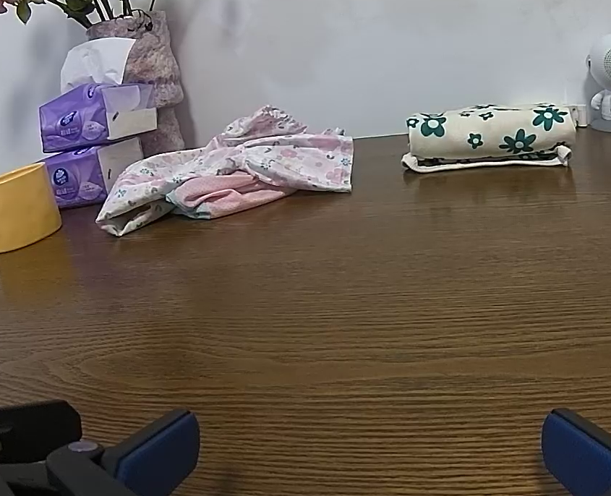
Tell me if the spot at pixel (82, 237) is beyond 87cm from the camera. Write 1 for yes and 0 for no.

0

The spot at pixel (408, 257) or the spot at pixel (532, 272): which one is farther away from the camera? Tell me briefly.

The spot at pixel (408, 257) is further.

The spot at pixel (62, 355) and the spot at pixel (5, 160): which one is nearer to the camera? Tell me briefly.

Closer: the spot at pixel (62, 355)

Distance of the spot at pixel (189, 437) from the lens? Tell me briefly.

Maybe 13.4cm.

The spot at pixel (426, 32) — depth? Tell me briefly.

70.8cm.

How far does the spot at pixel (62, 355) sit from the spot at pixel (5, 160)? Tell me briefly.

It comes to 89.3cm.

